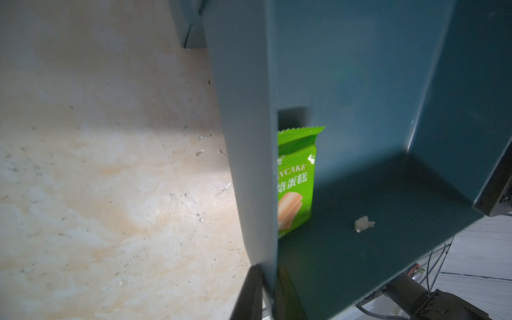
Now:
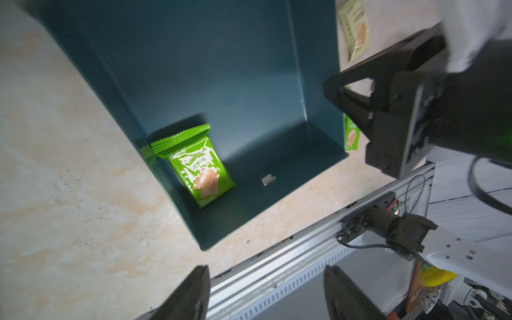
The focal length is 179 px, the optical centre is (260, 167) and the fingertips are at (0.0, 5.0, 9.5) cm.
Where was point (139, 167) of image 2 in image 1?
[144, 169]
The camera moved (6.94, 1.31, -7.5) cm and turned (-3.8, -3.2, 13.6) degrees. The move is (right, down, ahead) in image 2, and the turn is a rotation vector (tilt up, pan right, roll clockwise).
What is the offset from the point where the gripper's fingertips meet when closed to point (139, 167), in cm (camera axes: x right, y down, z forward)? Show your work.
Match in image 1: (144, 169)
Lens distortion: small
Corrected for the turn = (144, 169) rotated by (3.8, 3.2, -13.6) degrees = (160, 182)
Shift in x = 160 - 139 = 21 px
Pixels from centre = 160 - 260 = -100 px
Depth = (focal length * move right - pixels from centre * move ahead) / shift = (179 * 6.94 - (-100) * (-7.5)) / 21 = (1242.26 - 750) / 21 = 492.26 / 21 = 23.4 cm
Right of the camera = (x - centre x) * depth / focal length = (139 - 260) * 23.4 / 179 = -15.8 cm
Down from the camera = (y - centre y) * depth / focal length = (167 - 167) * 23.4 / 179 = 0.0 cm
From the fingertips = (right, down, depth) - fingertips = (-15.8, 0.0, 23.4) - (0.0, 5.0, 9.5) = (-15.8, -5.0, 13.9) cm
Would closing now pinch that exact spot? no
